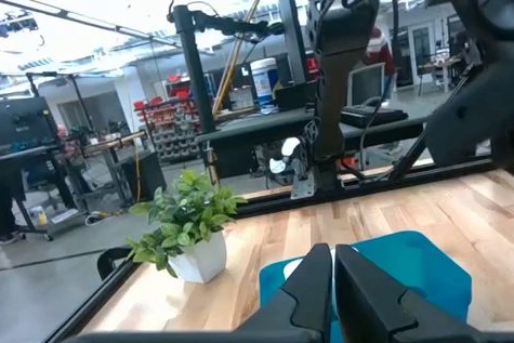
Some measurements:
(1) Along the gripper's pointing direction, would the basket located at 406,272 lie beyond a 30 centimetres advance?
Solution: no
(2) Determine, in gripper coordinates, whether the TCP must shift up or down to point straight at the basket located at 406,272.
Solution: down
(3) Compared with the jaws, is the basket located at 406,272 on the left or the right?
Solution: right
